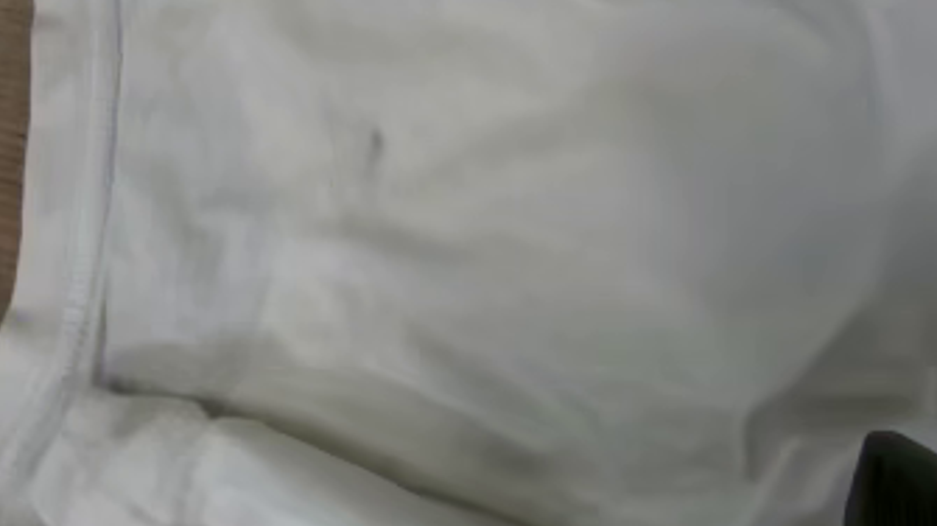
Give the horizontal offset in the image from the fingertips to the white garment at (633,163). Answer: 5.7 cm right
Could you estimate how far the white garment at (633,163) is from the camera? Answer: 24.1 cm
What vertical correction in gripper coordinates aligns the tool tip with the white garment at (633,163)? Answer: 3.5 cm down
